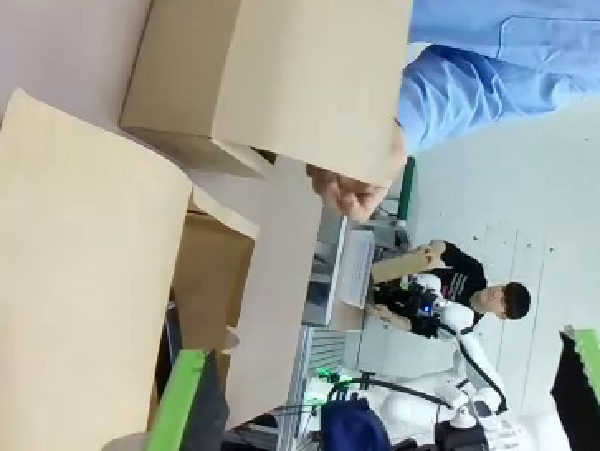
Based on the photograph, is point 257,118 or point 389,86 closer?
point 257,118

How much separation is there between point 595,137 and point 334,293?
2373 millimetres

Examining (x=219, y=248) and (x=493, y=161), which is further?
(x=493, y=161)

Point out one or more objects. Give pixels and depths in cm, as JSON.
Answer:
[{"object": "box lid", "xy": [71, 311], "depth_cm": 31.7}]

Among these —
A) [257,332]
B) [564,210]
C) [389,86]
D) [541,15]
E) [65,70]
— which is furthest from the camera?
[564,210]

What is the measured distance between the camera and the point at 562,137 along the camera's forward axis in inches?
138.69

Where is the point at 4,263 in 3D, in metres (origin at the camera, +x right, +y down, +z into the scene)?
(-0.142, 0.019, 0.264)

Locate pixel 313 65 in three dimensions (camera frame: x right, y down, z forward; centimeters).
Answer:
(1.0, -14.1, 51.4)

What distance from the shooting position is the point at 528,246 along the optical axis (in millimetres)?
3489

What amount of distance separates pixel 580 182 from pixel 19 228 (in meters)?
3.736

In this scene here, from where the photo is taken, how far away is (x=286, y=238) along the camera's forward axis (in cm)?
102.6

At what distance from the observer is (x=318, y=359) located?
2.273m

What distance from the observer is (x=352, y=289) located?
2.373 meters

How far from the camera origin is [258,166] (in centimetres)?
57.0

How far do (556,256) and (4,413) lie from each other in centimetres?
362.7

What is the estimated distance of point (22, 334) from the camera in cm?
27.8

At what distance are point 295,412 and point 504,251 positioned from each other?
198.8cm

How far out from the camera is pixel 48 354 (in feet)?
0.981
